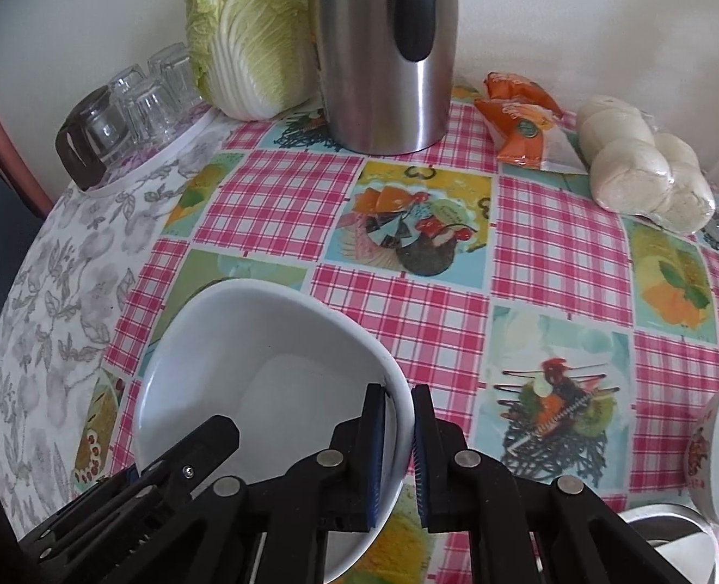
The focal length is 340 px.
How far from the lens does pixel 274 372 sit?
0.531 feet

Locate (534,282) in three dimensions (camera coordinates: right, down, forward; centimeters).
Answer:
(12.6, -0.8, 21.7)

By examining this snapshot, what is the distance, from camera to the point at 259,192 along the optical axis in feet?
0.932

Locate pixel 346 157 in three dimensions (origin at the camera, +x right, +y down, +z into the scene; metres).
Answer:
(-0.014, -0.127, 0.300)

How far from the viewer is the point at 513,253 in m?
0.230

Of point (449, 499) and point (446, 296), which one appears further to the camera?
point (446, 296)

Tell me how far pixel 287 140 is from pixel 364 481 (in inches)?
13.13

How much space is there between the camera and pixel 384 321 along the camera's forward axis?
0.217m

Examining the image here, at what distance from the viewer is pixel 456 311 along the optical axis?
0.215 metres

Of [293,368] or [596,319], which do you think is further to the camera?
[596,319]

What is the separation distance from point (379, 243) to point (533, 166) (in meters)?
0.158

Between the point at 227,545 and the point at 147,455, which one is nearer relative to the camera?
the point at 227,545

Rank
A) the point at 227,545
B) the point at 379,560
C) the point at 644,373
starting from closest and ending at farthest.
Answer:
1. the point at 227,545
2. the point at 379,560
3. the point at 644,373

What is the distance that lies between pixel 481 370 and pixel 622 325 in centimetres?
12.4

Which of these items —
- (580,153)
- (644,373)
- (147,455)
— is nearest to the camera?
(147,455)

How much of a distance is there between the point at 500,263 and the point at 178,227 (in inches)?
11.13

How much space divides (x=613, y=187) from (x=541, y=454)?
0.225 meters

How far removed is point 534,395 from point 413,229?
0.479 feet

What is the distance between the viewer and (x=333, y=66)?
0.764 feet

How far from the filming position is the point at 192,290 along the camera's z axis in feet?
0.807

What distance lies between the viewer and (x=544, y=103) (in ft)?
0.920

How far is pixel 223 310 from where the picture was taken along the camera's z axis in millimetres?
134

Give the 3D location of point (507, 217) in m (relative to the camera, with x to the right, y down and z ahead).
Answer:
(0.117, -0.061, 0.245)
